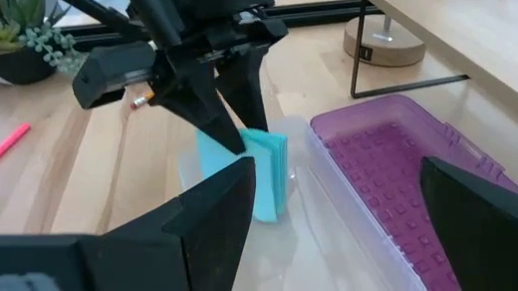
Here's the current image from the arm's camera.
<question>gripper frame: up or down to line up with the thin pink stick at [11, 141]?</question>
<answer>down</answer>
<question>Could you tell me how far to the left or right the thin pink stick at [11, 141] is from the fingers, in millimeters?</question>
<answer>340 left</answer>
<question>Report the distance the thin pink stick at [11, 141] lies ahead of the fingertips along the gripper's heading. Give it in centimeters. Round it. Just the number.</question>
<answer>23</answer>
